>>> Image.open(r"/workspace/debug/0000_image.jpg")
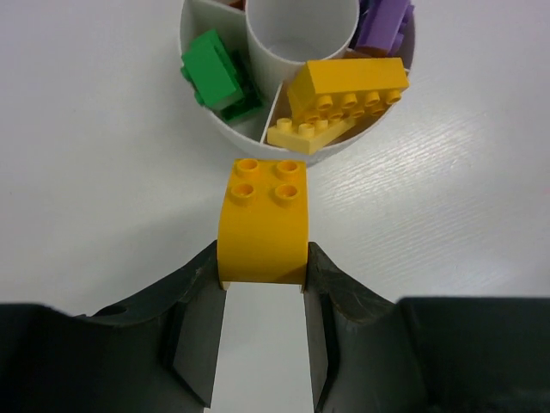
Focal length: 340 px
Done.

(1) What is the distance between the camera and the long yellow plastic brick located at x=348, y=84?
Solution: In this image, the depth of the long yellow plastic brick located at x=348, y=84 is roughly 17.9 cm.
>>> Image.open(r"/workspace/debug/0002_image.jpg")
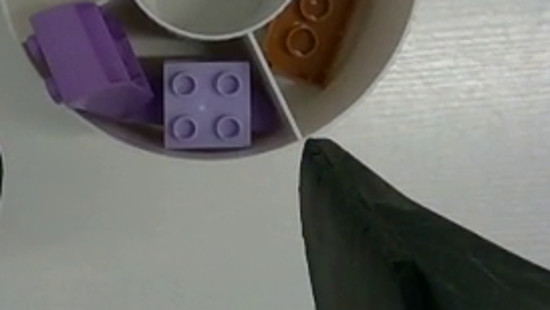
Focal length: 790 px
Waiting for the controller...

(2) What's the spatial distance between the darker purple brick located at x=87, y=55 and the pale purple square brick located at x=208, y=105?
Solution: The actual distance between the darker purple brick located at x=87, y=55 and the pale purple square brick located at x=208, y=105 is close to 5.4 cm.
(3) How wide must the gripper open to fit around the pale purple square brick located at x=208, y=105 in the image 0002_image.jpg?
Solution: The real-world width of the pale purple square brick located at x=208, y=105 in the image 0002_image.jpg is close to 3.2 cm.
